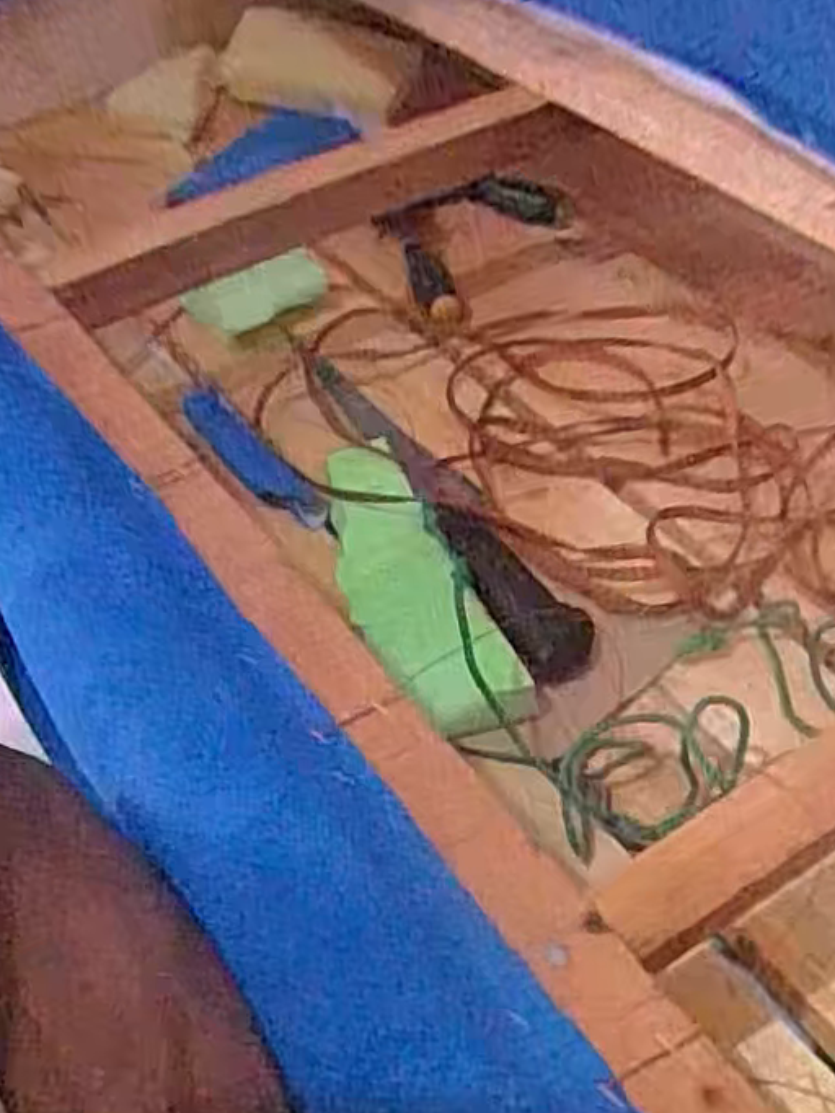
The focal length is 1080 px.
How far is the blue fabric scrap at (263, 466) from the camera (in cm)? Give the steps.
Opposite edges: (184, 392), (323, 527)
Physical span ≈ 12.4 cm
Span in pixels = √((323 − 184)² + (527 − 392)²) = 194 px
Depth = focal length × physical span / span in pixels = 1080 × 12.4 / 194 = 69.0 cm
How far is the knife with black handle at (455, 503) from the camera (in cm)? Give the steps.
Opposite edges: (321, 358), (561, 685)
Physical span ≈ 24.8 cm
Span in pixels = √((561 − 321)² + (685 − 358)²) = 406 px
Depth = focal length × physical span / span in pixels = 1080 × 24.8 / 406 = 66.0 cm
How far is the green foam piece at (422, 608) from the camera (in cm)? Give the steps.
Opposite edges: (326, 456), (495, 727)
Physical span ≈ 17.6 cm
Span in pixels = √((495 − 326)² + (727 − 456)²) = 319 px
Depth = focal length × physical span / span in pixels = 1080 × 17.6 / 319 = 59.6 cm
